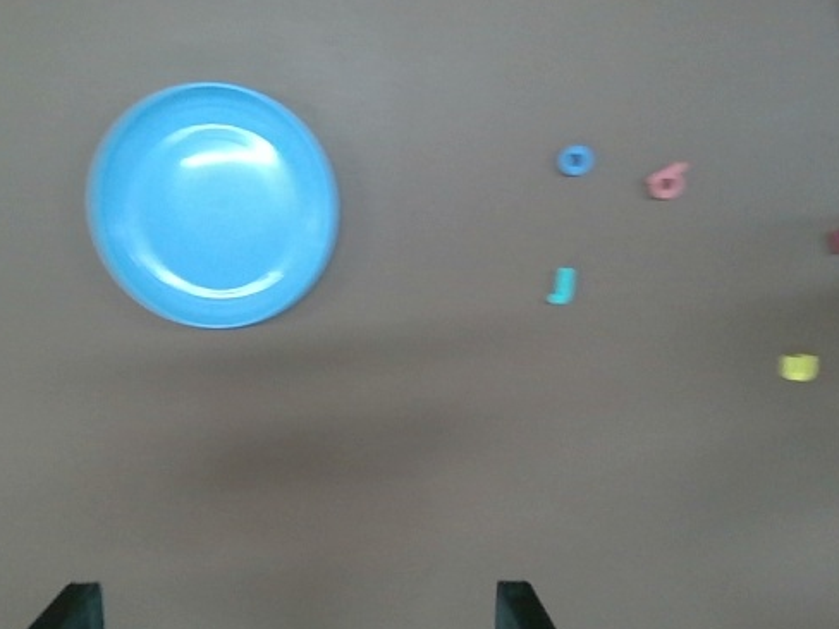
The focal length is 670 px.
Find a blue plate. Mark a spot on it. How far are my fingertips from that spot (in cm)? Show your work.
Where the fingertips would meet: at (302, 596), depth ~ 16.4 cm
Blue plate: at (210, 195), depth ~ 55.7 cm
Forward = object depth - fingertip depth = 55.7 - 16.4 = 39.3 cm
Right of the fingertips ~ -10.1 cm
Down from the fingertips ~ -18.7 cm
Straight-line distance = sqrt(forward**2 + right**2 + down**2) = sqrt(39.3**2 + (-10.1)**2 + (-18.7)**2) = 44.7 cm
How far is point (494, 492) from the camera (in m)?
0.632
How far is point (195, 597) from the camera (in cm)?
64.0
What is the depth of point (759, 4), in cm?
55.0
